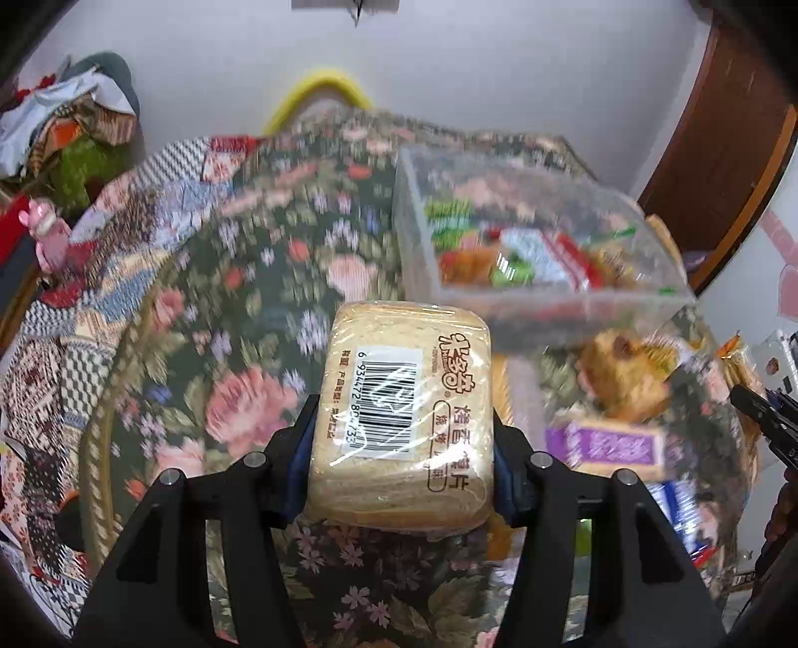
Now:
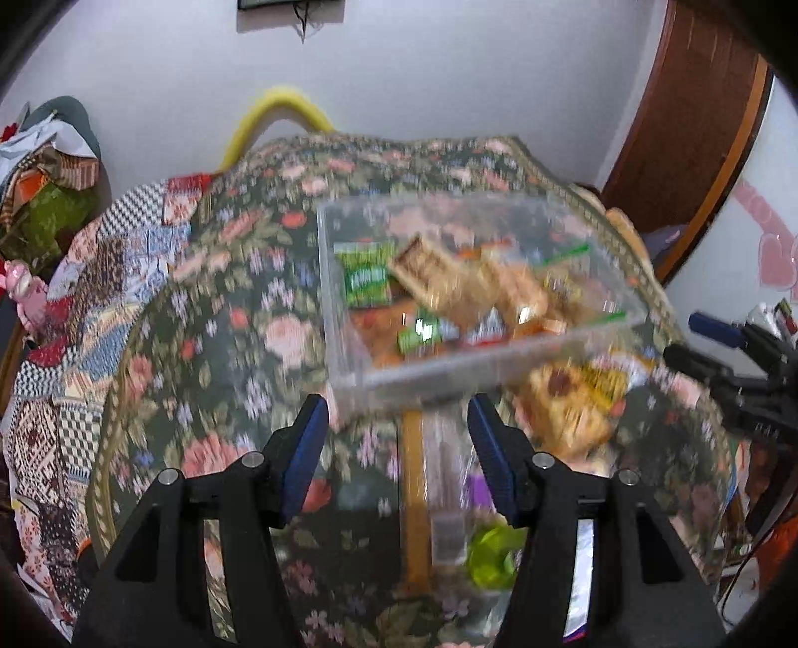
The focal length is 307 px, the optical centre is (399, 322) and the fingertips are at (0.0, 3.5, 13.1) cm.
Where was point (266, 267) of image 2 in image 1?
[331, 209]
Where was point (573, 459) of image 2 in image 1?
[635, 422]
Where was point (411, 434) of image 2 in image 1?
[497, 373]
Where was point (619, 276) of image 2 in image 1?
[665, 260]
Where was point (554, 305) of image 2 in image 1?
[609, 277]
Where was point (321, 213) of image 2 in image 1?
[407, 153]
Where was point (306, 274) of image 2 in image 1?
[373, 221]
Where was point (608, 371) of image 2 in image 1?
[661, 346]
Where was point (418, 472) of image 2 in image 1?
[504, 413]
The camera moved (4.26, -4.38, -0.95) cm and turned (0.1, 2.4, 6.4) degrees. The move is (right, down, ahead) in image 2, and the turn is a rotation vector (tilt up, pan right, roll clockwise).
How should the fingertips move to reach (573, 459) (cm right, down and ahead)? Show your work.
In image 1: (635, 422)
Lens distortion: too large to triangulate
Estimated depth ~ 17.2 cm
Right of the camera ~ 12.0 cm
Down from the camera ~ 9.5 cm
From the fingertips = (right, down, depth) - fingertips = (12.0, 9.5, 17.2) - (0.0, 3.5, 13.1) = (12.0, 6.0, 4.1) cm
Between the fingers? no
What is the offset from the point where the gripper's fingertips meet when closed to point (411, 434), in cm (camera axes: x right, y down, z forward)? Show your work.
In image 1: (497, 373)
Lens distortion: small
Corrected for the turn = (497, 373) rotated by (-0.1, -2.4, -6.4) degrees = (488, 363)
Disparity in x = 488 - 411 = 77 px
Pixels from centre = 488 - 399 = 89 px
Depth = (focal length * move right - pixels from centre * move ahead) / disparity = (307 * 4.26 - 89 * (-0.95)) / 77 = (1307.82 - (-84.55)) / 77 = 1392.37 / 77 = 18.1 cm
Right of the camera ~ 0.7 cm
Down from the camera ~ 7.0 cm
From the fingertips = (right, down, depth) - fingertips = (0.7, 7.0, 18.1) - (0.0, 3.5, 13.1) = (0.7, 3.5, 5.0) cm
Between the fingers? no
